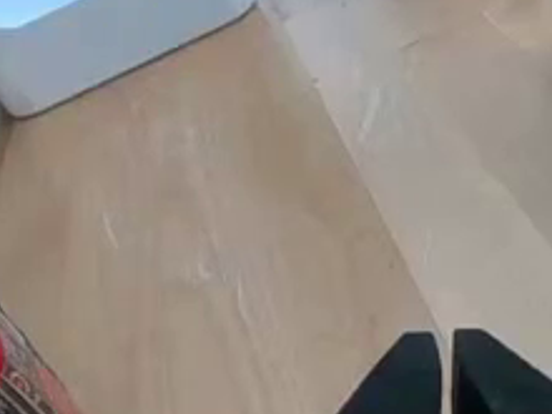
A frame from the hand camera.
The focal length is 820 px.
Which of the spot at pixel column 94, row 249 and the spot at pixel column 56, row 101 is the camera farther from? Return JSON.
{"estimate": "spot at pixel column 56, row 101"}
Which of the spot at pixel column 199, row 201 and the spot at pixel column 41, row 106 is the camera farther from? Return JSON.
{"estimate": "spot at pixel column 41, row 106"}
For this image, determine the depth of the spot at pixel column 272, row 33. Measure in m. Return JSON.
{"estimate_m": 0.497}
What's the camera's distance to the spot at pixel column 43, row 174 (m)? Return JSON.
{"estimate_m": 0.471}
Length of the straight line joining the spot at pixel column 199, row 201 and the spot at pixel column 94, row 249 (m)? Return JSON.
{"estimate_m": 0.054}
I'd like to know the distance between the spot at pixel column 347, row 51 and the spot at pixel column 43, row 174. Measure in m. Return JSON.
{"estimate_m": 0.183}
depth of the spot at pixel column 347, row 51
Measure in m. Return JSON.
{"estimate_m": 0.439}
